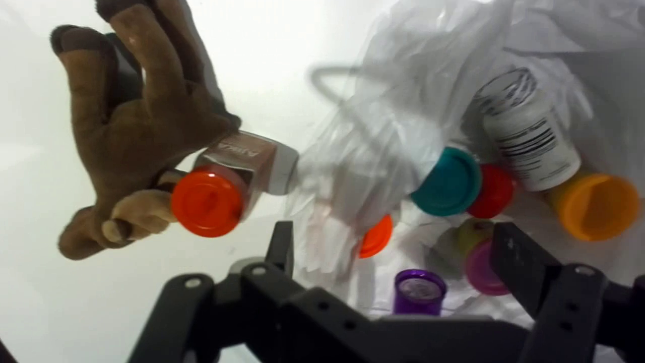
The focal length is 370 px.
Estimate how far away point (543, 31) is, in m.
0.25
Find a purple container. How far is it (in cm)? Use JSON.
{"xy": [419, 293], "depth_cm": 32.8}
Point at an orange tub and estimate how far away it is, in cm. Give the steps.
Pixel: (599, 207)
Edges: (578, 173), (616, 236)
Span in the image = √((616 − 578)² + (236 − 173)²) = 74 px
Real span ≈ 5.4 cm
Depth = focal length × real span / span in the image = 370 × 5.4 / 74 = 27.0 cm
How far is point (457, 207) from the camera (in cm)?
26.9
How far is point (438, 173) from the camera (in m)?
0.27
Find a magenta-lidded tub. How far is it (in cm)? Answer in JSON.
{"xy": [481, 271], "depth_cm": 29.3}
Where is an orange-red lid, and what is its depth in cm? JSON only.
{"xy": [377, 236], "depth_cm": 28.1}
